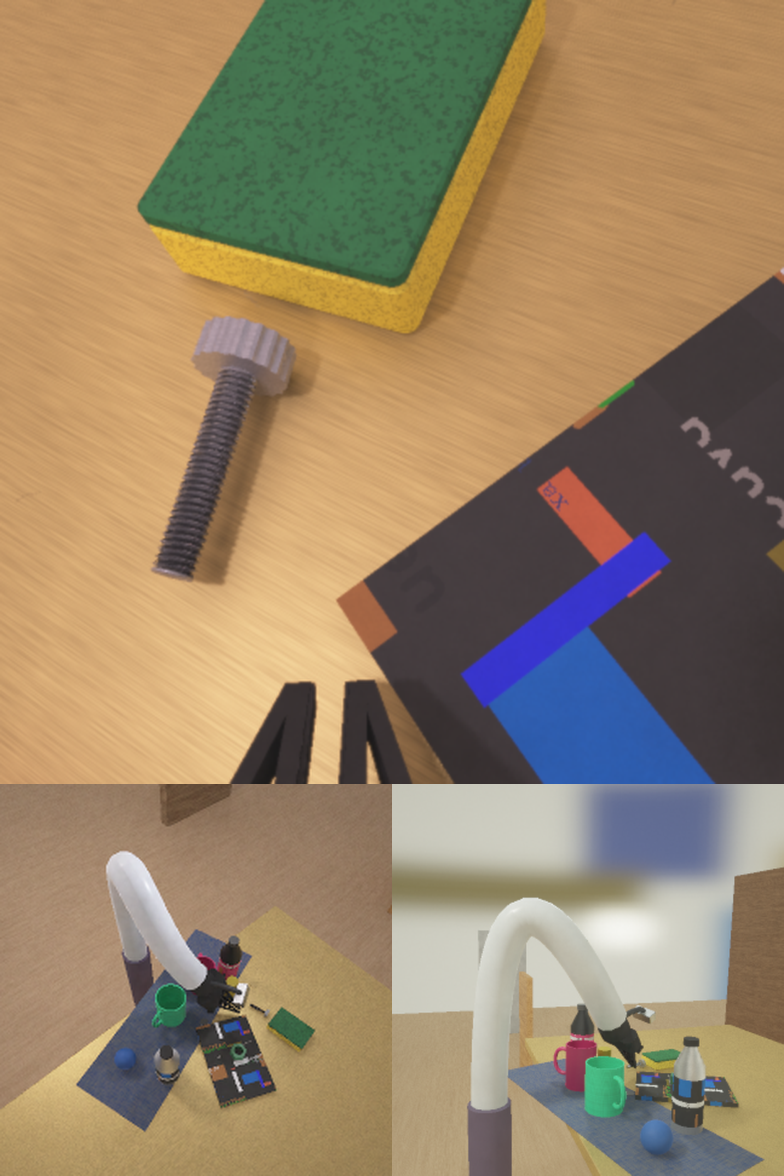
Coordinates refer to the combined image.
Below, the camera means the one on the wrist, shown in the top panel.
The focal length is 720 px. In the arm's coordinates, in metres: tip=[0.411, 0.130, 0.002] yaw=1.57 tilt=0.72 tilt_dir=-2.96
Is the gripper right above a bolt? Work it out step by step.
Bolt: pixel (239, 373)
Where the gripper would land, going straight down: (362, 700)
Offset right in the image ≈ -0.027 m
Offset up in the image ≈ 0.072 m
Image right, in the arm's axes = (cos(yaw), sin(yaw)) = (cos(1.57), sin(1.57)) = (0.001, 1.000)
Image up, in the arm's axes = (-sin(yaw), cos(yaw)) = (-1.000, 0.001)
Move = offset right × image right + offset up × image up = -0.027 × (0.001, 1.000) + 0.072 × (-1.000, 0.001) = (-0.072, -0.027) m
Target = tip + move = (0.411, 0.130) + (-0.072, -0.027) = (0.339, 0.103) m
Length of the move = √((-0.072)² + (-0.027)²) = 0.077 m
Lined up (within 0.02 m)? 0.077 ≥ 0.02, so no
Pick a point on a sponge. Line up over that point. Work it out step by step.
Sponge: pixel (344, 150)
Where the gripper would land, going straight down: (362, 700)
Offset right in the image ≈ 0.001 m
Offset up in the image ≈ 0.125 m
Image right, in the arm's axes = (cos(yaw), sin(yaw)) = (cos(1.57), sin(1.57)) = (0.001, 1.000)
Image up, in the arm's axes = (-sin(yaw), cos(yaw)) = (-1.000, 0.001)
Move = offset right × image right + offset up × image up = 0.001 × (0.001, 1.000) + 0.125 × (-1.000, 0.001) = (-0.125, 0.001) m
Target = tip + move = (0.411, 0.130) + (-0.125, 0.001) = (0.286, 0.131) m
Length of the move = √((-0.125)² + 0.001²) = 0.125 m
Lined up to begin with (within 0.02 m)? 0.125 ≥ 0.02, so no
